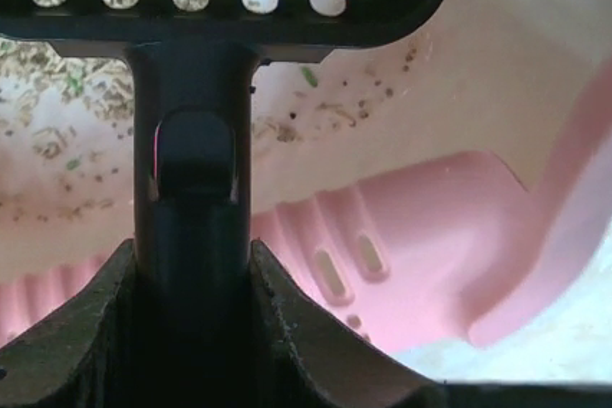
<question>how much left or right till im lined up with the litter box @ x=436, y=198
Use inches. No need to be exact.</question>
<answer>2 right</answer>
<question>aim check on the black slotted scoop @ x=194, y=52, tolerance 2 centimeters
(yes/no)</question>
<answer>no</answer>
